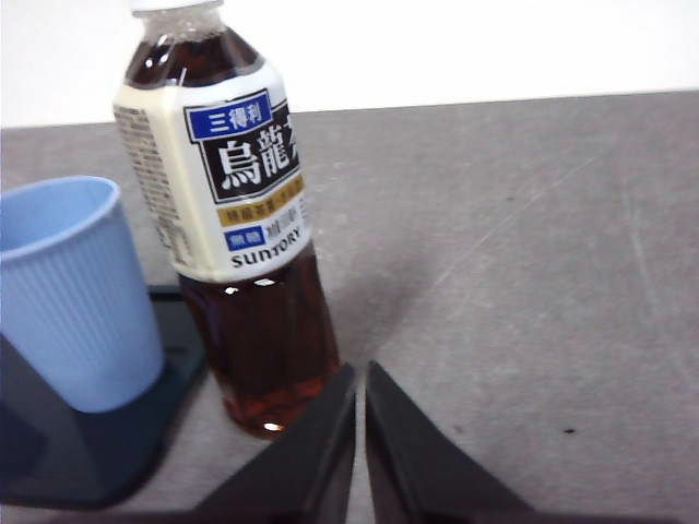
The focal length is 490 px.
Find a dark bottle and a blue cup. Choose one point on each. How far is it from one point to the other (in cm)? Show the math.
Dark bottle: at (202, 111), depth ~ 15.7 cm
Blue cup: at (79, 319), depth ~ 23.3 cm
Gap in the image plane ~ 11.1 cm
Depth gap = 23.3 - 15.7 = 7.6 cm
Total distance = sqrt(gap in the image plane**2 + depth gap**2) = sqrt(11.1**2 + 7.6**2) = 13.5 cm
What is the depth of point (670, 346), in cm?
27.3
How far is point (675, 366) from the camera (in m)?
0.26
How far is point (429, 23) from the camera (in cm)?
62.3
